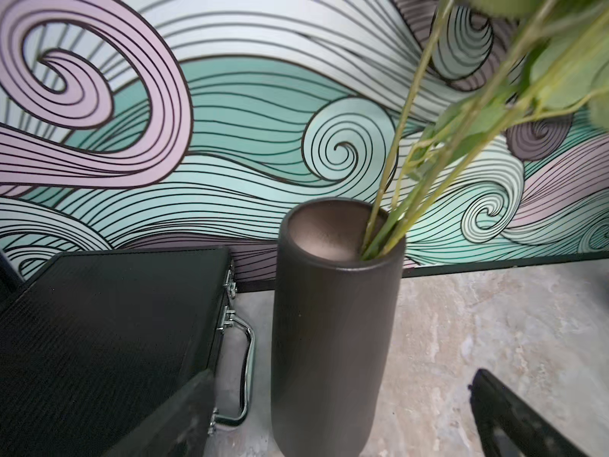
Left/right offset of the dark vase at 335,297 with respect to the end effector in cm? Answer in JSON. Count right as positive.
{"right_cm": -0.3}

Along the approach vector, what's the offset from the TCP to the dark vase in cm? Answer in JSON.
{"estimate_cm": 4.2}

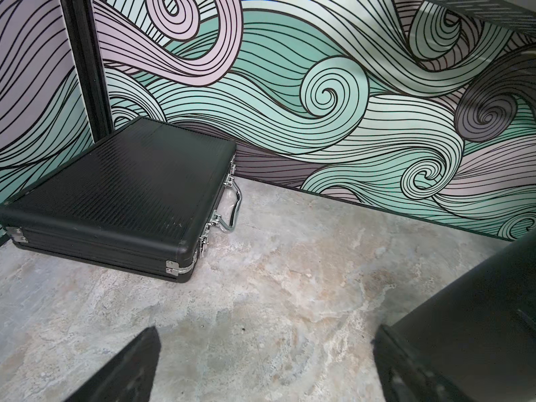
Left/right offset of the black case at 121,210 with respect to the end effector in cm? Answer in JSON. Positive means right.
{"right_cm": -17.9}

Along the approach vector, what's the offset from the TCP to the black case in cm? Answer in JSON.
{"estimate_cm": 18.4}

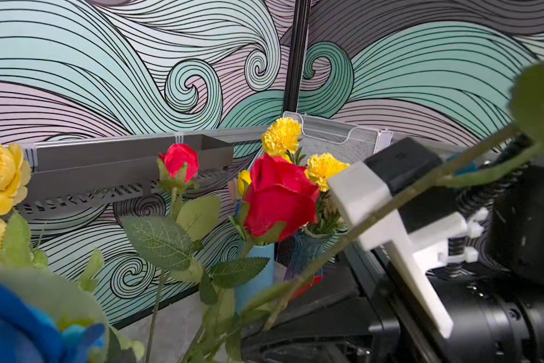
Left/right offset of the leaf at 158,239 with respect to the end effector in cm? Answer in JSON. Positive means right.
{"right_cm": -5.0}

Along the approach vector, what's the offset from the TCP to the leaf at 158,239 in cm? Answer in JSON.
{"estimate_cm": 11.9}

